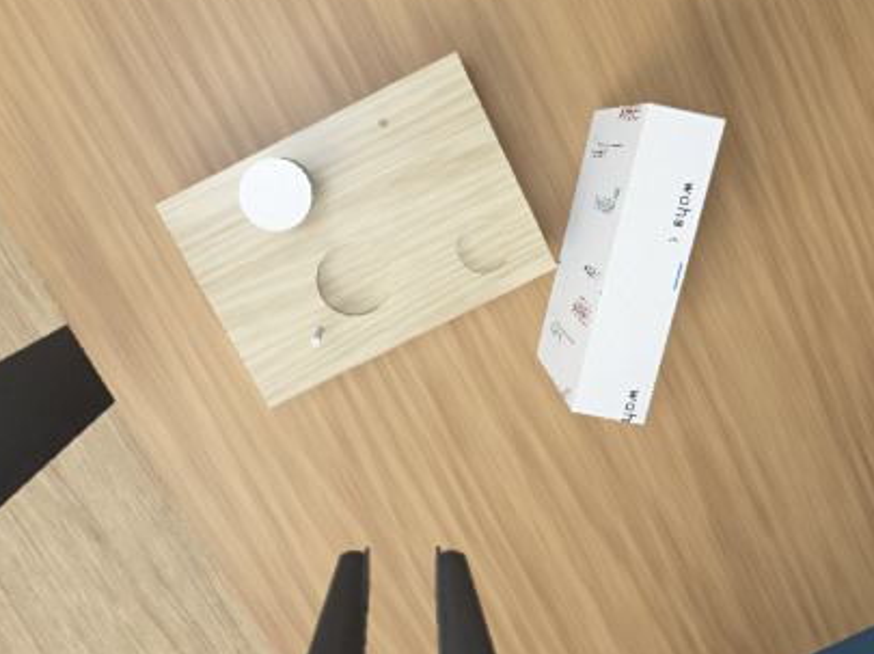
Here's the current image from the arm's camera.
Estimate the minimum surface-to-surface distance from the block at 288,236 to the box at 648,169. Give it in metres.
0.01 meters.

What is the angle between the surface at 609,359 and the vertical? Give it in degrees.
90°.

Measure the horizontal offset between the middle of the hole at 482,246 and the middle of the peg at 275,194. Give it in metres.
0.12 meters.

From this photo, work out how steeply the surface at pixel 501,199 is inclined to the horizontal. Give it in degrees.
0°.

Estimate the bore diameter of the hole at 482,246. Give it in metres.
0.03 meters.

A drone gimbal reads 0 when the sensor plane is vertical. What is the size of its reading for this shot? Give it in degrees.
76°.

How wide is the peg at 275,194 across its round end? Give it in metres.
0.04 meters.

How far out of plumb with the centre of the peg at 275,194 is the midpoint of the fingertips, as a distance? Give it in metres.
0.08 meters.

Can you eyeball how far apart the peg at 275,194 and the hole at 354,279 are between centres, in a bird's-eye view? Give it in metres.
0.07 meters.

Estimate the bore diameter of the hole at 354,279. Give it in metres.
0.05 meters.

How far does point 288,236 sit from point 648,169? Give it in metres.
0.21 meters.

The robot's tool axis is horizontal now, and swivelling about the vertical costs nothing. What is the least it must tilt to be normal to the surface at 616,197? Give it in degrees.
1°.

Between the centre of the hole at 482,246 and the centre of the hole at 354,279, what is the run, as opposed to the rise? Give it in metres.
0.08 meters.

